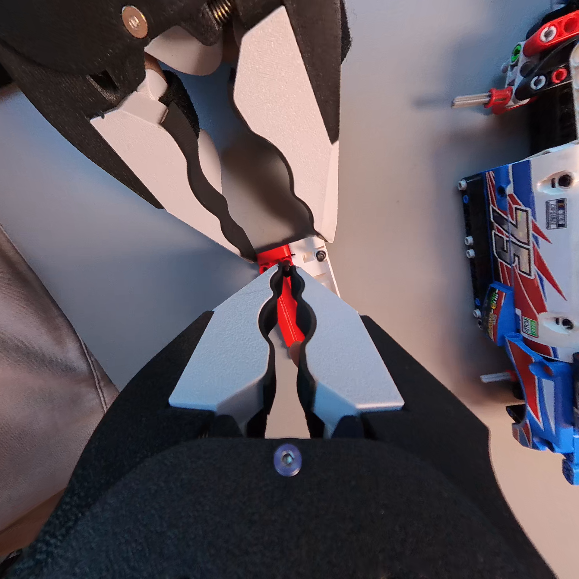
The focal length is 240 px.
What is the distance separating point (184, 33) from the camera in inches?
3.21

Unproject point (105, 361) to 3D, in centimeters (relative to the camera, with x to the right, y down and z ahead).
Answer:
(-16.7, 6.5, 22.0)

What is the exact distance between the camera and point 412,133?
136mm

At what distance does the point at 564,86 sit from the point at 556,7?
3.6 centimetres

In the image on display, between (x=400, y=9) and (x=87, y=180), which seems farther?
(x=87, y=180)

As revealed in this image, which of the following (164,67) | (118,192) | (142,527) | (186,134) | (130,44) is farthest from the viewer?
(118,192)

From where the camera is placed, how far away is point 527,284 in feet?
0.396

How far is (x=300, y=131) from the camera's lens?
89mm

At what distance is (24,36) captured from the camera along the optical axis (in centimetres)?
6.5

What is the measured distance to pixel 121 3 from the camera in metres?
0.060

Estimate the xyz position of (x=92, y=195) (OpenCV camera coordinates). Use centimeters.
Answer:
(-14.2, -6.7, 17.4)

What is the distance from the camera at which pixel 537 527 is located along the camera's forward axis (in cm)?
20.5

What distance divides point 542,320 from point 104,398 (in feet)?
1.063

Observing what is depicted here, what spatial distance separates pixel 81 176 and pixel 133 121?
0.417 feet

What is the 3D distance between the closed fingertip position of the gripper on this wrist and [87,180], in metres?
0.157

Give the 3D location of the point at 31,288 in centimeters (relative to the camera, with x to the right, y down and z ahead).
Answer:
(-21.1, -0.1, 19.8)

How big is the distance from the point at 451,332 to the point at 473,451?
0.433 feet

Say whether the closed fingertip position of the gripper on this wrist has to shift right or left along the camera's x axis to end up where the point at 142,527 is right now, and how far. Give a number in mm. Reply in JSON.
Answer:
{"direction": "left", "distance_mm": 25}

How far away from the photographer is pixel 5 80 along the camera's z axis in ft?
0.510

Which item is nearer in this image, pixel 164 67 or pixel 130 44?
pixel 130 44

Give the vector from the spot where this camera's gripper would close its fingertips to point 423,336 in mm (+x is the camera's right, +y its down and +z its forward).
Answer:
(94, 48, 18)

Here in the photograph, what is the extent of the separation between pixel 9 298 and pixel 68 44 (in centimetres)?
21.2

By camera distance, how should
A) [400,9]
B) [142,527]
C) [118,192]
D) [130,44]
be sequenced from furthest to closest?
[118,192], [400,9], [130,44], [142,527]

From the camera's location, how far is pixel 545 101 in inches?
4.44

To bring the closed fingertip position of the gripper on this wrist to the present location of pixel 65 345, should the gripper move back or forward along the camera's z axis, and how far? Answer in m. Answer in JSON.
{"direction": "forward", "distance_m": 0.056}

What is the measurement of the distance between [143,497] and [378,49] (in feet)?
0.648

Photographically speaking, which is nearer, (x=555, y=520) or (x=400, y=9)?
(x=400, y=9)
